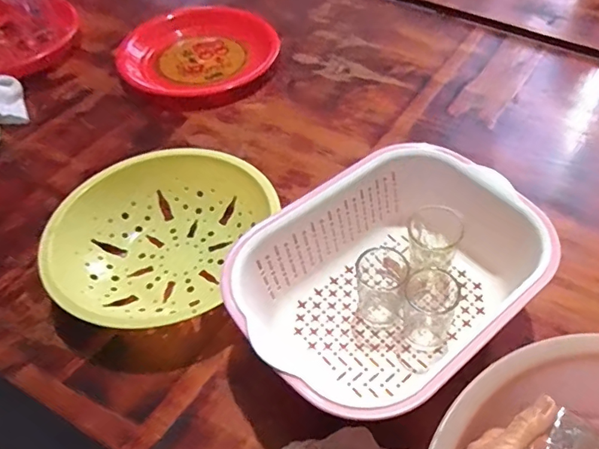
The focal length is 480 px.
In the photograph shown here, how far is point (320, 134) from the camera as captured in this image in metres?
0.75

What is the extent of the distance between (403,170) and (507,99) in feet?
1.07

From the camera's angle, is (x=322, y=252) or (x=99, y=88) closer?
(x=322, y=252)

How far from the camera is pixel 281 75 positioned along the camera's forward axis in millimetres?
863

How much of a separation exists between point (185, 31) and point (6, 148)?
35.1cm

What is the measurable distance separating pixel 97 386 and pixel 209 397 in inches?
4.96

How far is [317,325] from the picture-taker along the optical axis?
1.724ft

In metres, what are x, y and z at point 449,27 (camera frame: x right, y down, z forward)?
(0.289, -0.373, 0.926)

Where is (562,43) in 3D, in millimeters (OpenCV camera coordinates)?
(492, -338, 872)

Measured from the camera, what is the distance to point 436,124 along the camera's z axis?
2.465 feet

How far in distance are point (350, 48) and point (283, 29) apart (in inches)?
6.04

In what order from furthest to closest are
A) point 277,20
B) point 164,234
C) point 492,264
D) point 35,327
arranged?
point 277,20, point 164,234, point 35,327, point 492,264

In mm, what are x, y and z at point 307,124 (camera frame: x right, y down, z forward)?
(18, -151, 771)

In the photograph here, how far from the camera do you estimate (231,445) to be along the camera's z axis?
469 millimetres

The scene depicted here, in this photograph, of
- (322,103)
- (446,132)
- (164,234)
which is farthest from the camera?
(322,103)

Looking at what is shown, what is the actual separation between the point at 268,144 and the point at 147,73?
269 millimetres

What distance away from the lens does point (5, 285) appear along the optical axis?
2.065 ft

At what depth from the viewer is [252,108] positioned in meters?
0.82

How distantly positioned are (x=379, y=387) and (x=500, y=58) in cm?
65.7

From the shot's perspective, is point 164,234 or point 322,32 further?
point 322,32

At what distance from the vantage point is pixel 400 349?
0.49m

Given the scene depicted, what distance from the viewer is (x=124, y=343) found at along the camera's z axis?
56.5cm

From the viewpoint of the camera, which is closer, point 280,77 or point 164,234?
point 164,234
